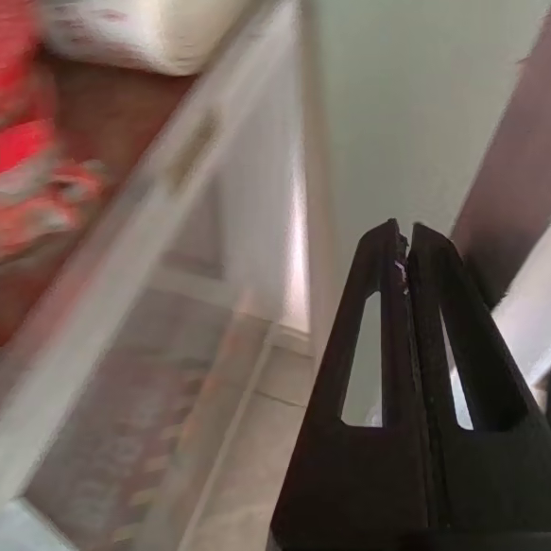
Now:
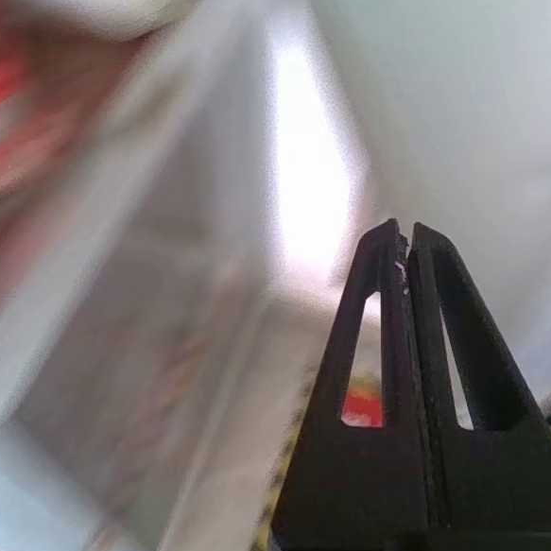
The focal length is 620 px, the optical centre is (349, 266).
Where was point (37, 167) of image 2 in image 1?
[78, 210]
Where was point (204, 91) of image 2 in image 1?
[239, 131]
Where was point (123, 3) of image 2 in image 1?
[170, 44]
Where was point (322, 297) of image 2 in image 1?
hidden
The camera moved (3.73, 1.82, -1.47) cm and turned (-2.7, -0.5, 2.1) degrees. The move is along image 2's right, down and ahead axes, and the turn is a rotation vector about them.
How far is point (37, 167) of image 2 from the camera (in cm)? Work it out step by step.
In image 1: (78, 210)
Lens distortion: small
Without the rotation = (78, 210) rotated by (2.7, 0.5, -2.1) degrees = (81, 191)
Disparity in x = 81 − 37 = 44 px
Pixels from centre = 81 − 349 = -268 px
Depth = (focal length × move right − pixels from centre × move ahead) ÷ disparity = (620 × 3.73 − (-268) × (-1.47)) ÷ 44 = (2312.6 − 393.96) ÷ 44 = 1918.64 ÷ 44 = 43.6 cm
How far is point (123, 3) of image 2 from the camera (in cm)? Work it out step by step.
In image 1: (170, 44)
Lens distortion: small
Without the rotation = (170, 44) rotated by (2.7, 0.5, -2.1) degrees = (164, 18)
Disparity in x = 164 − 123 = 41 px
Pixels from centre = 164 − 349 = -185 px
Depth = (focal length × move right − pixels from centre × move ahead) ÷ disparity = (620 × 3.73 − (-185) × (-1.47)) ÷ 41 = (2312.6 − 271.95) ÷ 41 = 2040.65 ÷ 41 = 49.8 cm
